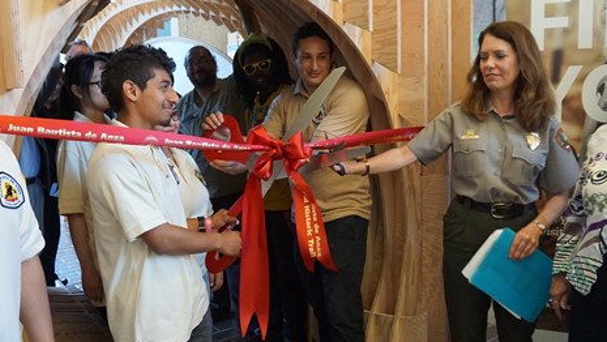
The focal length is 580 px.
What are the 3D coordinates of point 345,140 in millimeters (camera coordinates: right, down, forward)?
(190, -141, 2689)

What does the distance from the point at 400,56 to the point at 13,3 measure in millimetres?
1723

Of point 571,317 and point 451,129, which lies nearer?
point 571,317

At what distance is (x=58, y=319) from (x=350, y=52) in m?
2.01

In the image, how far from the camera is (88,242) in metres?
2.41

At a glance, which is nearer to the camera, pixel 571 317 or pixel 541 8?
pixel 571 317

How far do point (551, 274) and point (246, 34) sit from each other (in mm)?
2723

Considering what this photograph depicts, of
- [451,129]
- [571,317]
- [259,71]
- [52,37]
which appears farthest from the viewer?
[259,71]

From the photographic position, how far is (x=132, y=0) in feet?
22.6

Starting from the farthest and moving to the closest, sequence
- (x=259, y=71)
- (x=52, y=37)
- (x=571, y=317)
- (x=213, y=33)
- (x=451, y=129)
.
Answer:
(x=213, y=33) → (x=259, y=71) → (x=451, y=129) → (x=571, y=317) → (x=52, y=37)

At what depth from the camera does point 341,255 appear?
2.80 metres

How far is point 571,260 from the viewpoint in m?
2.13

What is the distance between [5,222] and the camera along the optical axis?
51.6 inches

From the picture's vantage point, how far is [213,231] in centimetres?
203

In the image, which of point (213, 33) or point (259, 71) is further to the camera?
point (213, 33)

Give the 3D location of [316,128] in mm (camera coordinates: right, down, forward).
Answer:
(61, -203, 2798)

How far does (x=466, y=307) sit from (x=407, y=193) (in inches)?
25.1

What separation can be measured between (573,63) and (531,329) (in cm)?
124

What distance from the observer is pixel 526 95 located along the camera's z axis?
234cm

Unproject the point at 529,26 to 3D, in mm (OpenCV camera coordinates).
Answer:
(1070, -686, 2836)

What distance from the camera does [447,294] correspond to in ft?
8.39

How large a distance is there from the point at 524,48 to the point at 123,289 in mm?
1742

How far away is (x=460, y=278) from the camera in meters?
2.50
